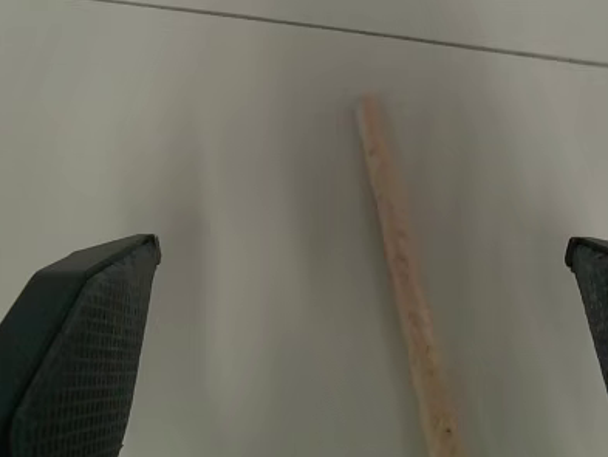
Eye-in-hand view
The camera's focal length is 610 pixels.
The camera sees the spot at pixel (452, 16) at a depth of 18 cm.
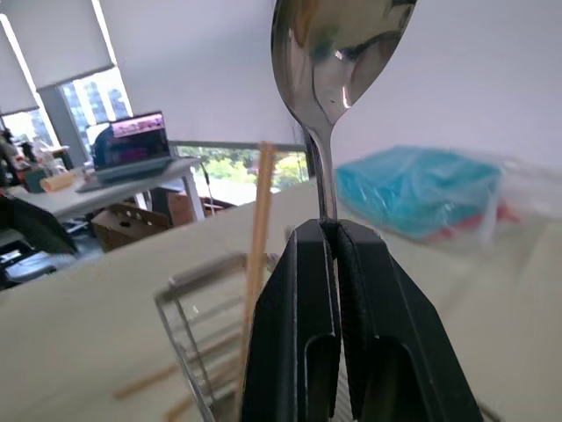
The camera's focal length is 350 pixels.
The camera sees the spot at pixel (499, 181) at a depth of 51 cm.
